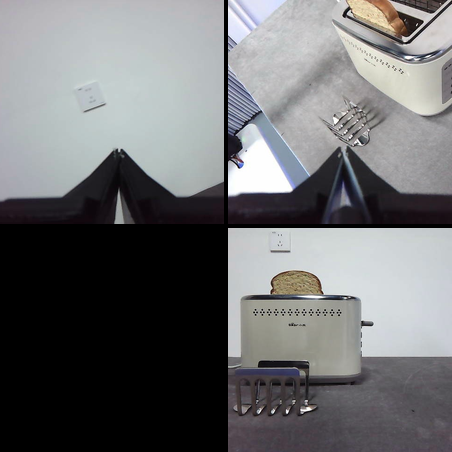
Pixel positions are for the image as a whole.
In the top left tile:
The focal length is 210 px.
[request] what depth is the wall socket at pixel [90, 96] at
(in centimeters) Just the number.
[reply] 81
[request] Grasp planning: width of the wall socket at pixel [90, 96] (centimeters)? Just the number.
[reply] 10
